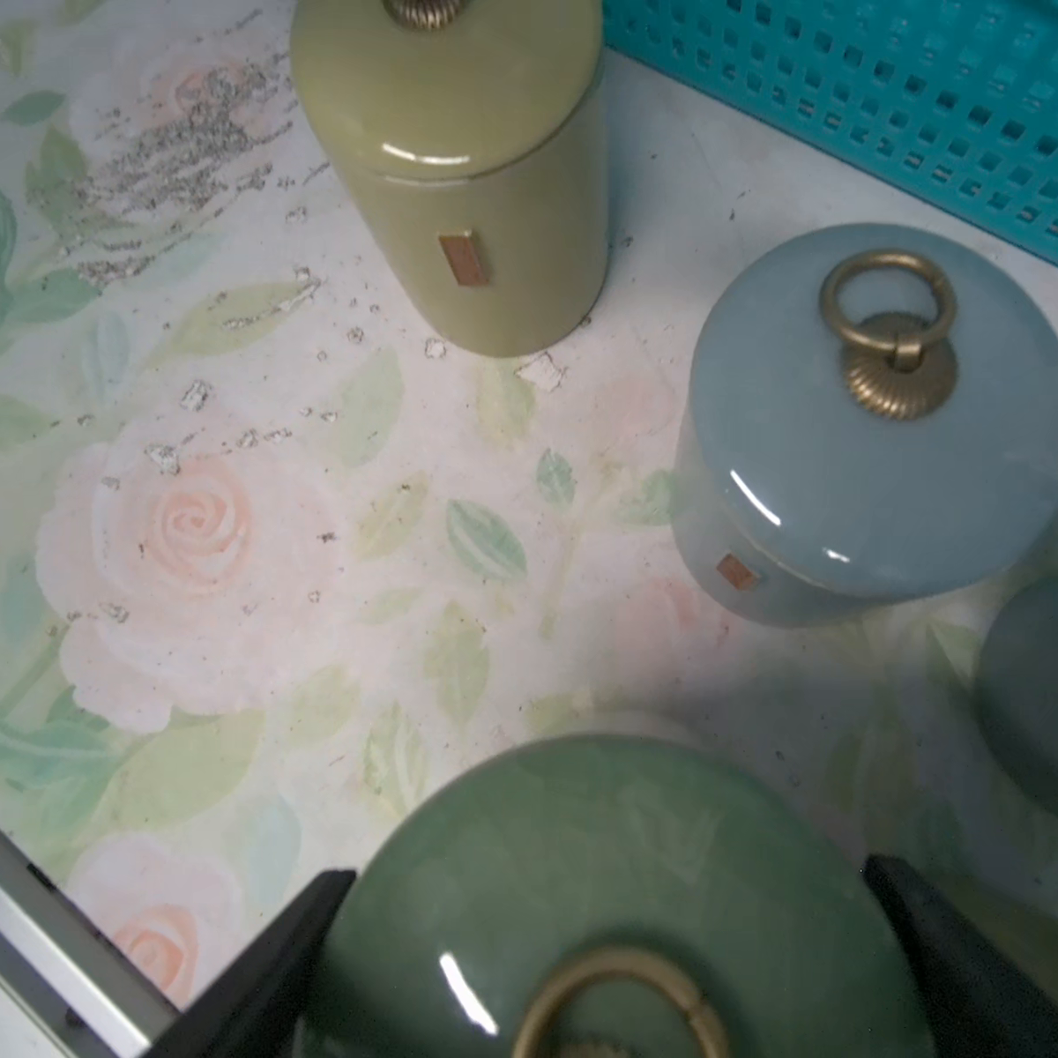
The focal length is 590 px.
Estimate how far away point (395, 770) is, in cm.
19.5
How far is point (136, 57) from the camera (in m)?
0.260
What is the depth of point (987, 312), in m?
0.120
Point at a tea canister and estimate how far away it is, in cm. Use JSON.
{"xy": [878, 431], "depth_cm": 11.5}
